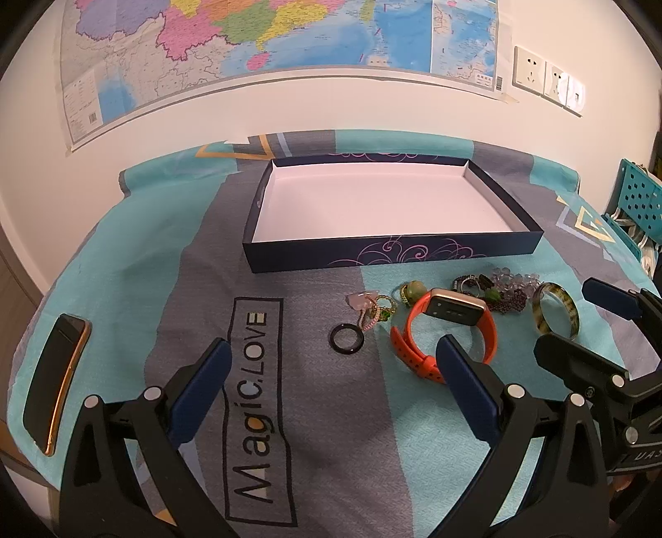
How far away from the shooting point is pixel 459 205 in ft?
0.921

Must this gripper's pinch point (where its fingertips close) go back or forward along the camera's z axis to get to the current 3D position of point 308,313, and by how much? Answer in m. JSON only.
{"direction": "forward", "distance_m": 0.048}

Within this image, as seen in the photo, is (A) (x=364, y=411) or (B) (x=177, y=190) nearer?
(A) (x=364, y=411)

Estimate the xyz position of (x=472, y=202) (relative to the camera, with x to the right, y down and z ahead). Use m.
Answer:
(0.182, -0.083, 0.288)

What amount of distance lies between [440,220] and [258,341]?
0.716 feet

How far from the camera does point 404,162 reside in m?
0.330

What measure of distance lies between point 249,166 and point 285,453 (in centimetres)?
40.7

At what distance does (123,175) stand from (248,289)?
0.438m

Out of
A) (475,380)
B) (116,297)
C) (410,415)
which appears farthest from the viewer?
(116,297)

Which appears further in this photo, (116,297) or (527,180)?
(527,180)

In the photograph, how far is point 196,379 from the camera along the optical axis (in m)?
0.074

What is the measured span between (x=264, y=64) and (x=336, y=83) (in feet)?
0.392

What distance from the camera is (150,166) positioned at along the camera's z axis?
360mm

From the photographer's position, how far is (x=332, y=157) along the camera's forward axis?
0.322 metres

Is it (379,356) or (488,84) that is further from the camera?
(488,84)

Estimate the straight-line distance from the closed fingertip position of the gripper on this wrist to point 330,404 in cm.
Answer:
4.5

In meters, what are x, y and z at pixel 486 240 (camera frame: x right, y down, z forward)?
(0.139, -0.024, 0.200)

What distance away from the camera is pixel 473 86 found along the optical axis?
0.312 meters

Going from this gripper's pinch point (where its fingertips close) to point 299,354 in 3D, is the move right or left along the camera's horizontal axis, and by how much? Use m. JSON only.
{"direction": "left", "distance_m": 0.021}

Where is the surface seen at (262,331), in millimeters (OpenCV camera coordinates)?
(-49, 45, 168)

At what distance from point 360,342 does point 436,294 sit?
0.197 feet

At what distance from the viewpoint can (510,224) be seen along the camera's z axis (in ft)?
0.830

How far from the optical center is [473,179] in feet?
1.056

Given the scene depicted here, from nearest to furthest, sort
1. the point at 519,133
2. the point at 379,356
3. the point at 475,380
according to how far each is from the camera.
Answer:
the point at 475,380 → the point at 379,356 → the point at 519,133

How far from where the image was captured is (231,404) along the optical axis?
0.420 ft

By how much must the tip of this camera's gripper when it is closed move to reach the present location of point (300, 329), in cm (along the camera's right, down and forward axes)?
(-2.2, 0.8, 3.9)

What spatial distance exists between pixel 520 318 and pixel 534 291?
0.095ft
